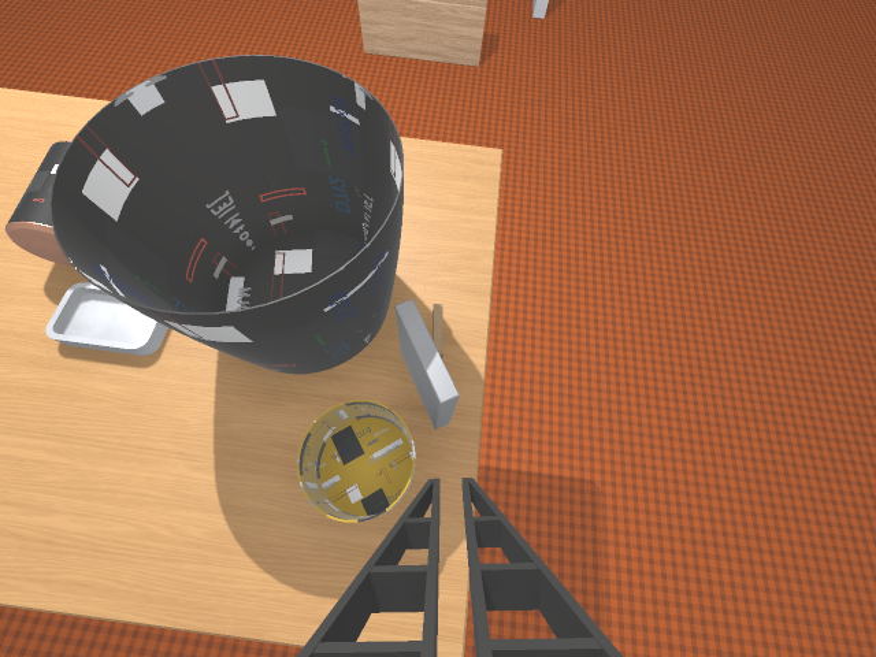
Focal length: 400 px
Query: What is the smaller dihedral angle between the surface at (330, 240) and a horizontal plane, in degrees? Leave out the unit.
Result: 0
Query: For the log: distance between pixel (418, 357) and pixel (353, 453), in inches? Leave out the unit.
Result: 5.0
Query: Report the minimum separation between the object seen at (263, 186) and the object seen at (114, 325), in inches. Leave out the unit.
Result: 1.8
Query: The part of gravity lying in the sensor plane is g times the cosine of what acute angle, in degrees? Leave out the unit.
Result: 66
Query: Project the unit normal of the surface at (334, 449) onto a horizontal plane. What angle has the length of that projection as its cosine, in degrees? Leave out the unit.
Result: 89
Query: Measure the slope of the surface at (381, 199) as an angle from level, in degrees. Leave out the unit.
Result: 83
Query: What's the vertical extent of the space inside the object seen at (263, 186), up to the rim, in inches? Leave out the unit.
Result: 7.1
